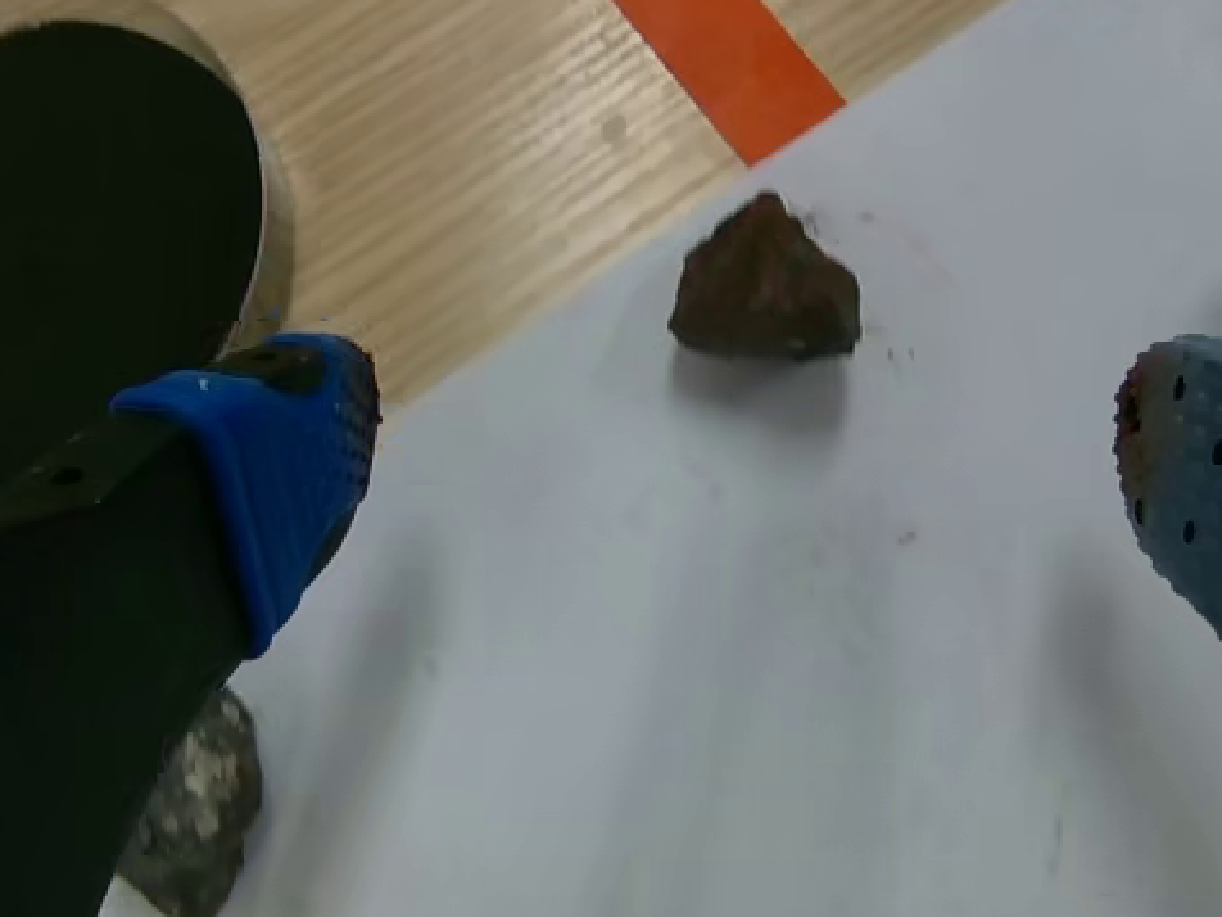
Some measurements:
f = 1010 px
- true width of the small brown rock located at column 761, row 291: 2.2 cm
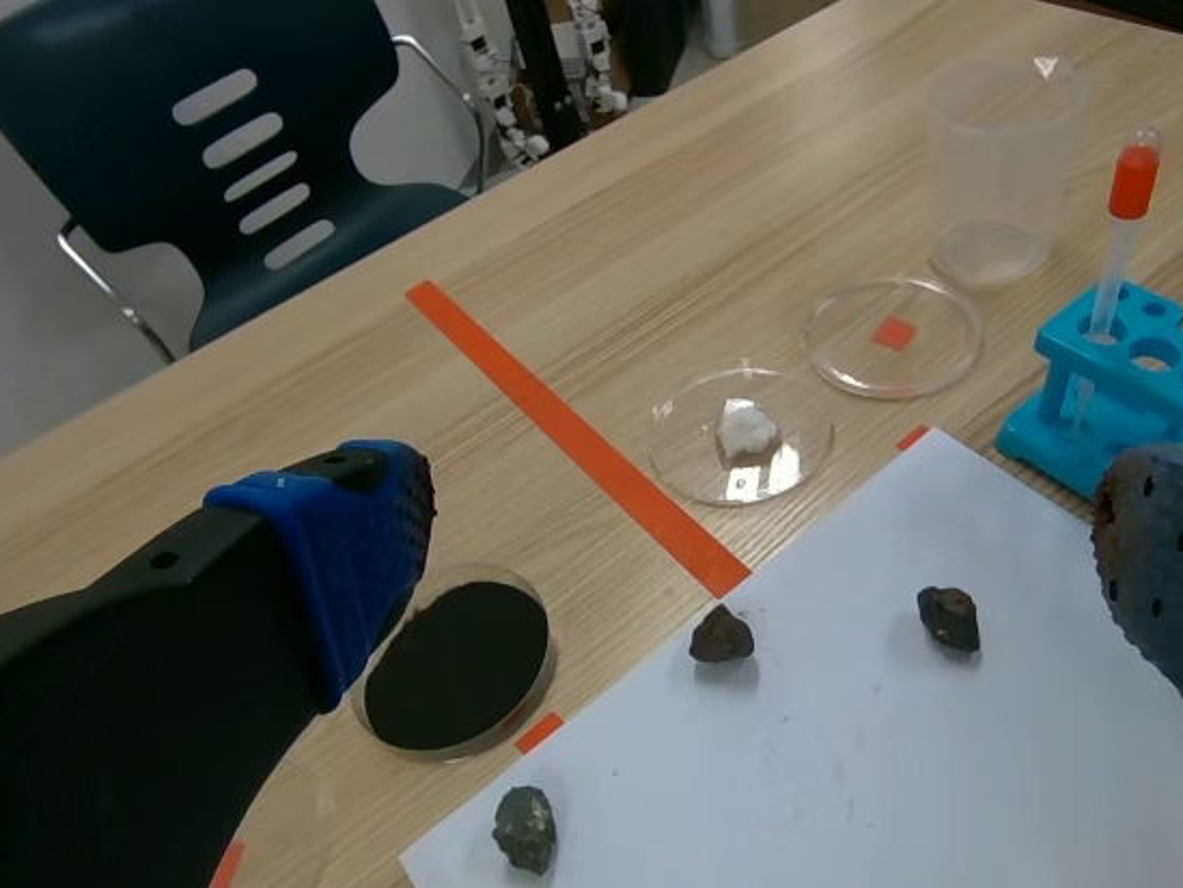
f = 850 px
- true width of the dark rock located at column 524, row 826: 2.1 cm
